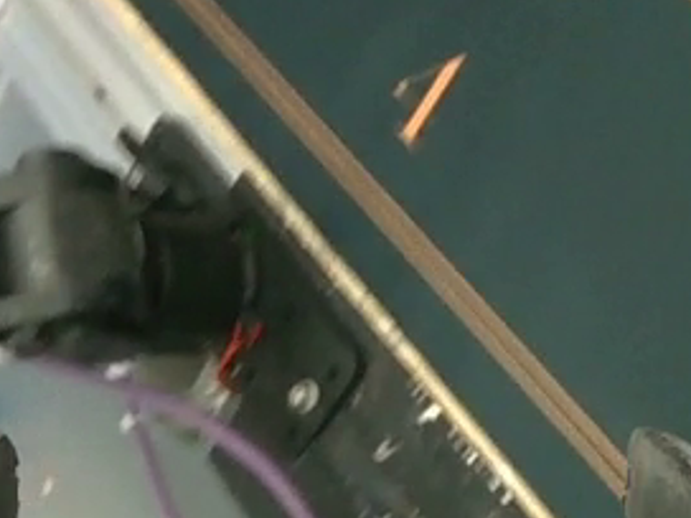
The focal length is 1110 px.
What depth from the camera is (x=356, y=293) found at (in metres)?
0.518

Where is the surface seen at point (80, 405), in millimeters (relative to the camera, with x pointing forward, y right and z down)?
(665, -162, 89)

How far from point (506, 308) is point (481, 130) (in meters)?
0.076

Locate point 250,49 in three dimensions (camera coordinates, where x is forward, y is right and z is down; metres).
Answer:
(0.575, -0.050, -0.107)

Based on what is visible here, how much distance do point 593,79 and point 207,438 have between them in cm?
27.8

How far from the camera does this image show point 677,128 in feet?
1.347

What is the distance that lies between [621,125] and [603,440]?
0.398ft

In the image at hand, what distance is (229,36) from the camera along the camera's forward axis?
0.586m

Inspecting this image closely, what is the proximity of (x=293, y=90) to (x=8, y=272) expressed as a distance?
0.173m

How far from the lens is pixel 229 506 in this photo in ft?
1.860

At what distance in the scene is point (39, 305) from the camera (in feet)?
1.480

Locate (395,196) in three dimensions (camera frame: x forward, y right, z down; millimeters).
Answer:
(503, 22, -28)

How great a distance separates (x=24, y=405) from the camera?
27.95 inches

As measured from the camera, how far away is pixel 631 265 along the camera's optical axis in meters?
0.422

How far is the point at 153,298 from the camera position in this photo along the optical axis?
49.3 cm

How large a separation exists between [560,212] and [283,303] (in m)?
0.156

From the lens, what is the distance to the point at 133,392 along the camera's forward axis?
0.619 meters

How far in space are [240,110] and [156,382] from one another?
155 mm
